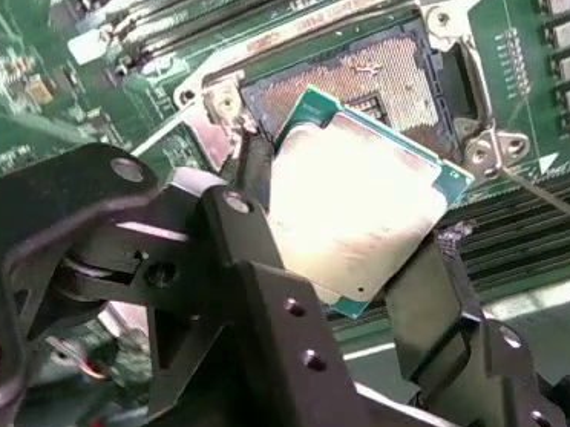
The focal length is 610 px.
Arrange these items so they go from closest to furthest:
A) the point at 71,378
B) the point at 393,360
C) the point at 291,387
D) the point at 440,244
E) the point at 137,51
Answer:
the point at 291,387 < the point at 440,244 < the point at 137,51 < the point at 393,360 < the point at 71,378

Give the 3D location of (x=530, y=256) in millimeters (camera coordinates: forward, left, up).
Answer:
(224, -92, -16)

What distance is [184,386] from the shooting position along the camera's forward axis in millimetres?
92

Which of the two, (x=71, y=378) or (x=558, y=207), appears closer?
(x=558, y=207)

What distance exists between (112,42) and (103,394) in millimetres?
174

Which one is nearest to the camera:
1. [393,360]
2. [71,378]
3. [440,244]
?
[440,244]

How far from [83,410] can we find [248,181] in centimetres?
21.0

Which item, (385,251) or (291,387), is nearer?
(291,387)

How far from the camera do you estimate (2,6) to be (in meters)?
0.189

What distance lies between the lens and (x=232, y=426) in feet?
0.230

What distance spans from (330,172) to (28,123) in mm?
121

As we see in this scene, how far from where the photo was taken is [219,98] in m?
0.195

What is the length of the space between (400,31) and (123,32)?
8.2 centimetres

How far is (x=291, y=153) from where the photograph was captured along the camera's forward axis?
0.455ft

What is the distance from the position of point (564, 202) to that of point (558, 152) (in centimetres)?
1.8

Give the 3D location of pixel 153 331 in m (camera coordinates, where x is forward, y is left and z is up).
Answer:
(0.108, 0.023, -0.021)

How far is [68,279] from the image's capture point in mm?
99

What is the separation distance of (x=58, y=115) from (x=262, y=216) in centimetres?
12.3

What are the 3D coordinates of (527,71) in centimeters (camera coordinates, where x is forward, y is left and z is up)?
(19.0, -7.6, 4.4)

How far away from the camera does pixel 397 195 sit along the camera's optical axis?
0.143 meters

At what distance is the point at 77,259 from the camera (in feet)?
0.328

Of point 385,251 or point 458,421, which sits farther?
point 385,251

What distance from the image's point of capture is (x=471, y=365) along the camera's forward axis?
112 mm
